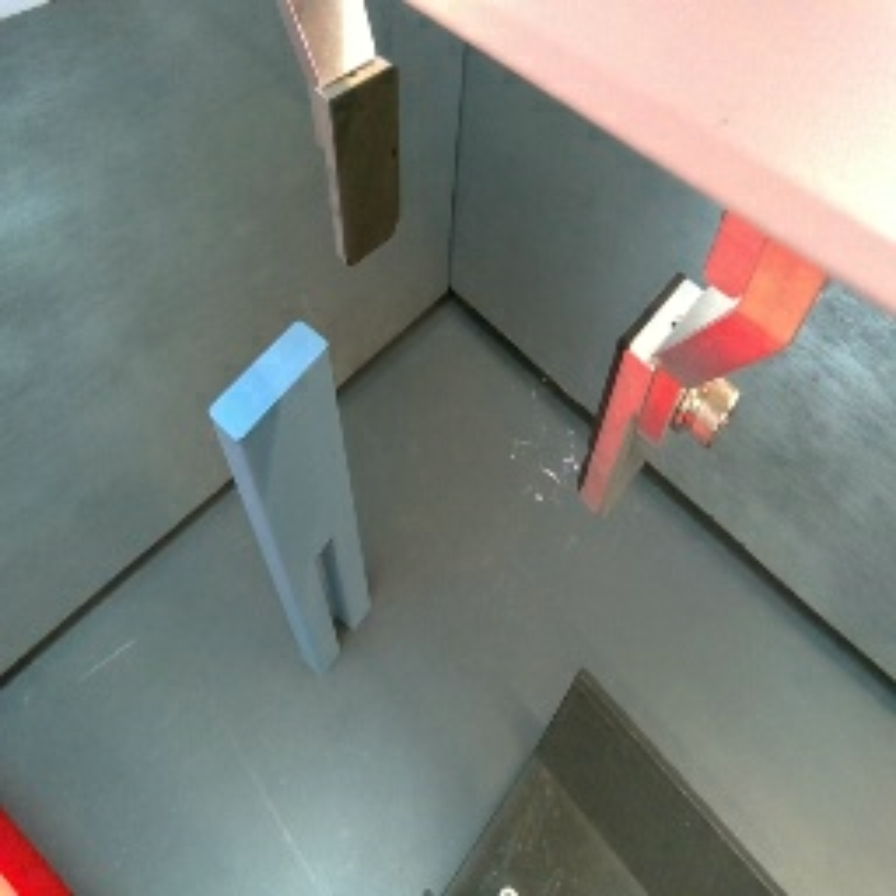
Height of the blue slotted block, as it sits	0.15 metres.
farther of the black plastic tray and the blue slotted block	The black plastic tray.
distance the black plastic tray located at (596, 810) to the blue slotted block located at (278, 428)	0.19 metres.
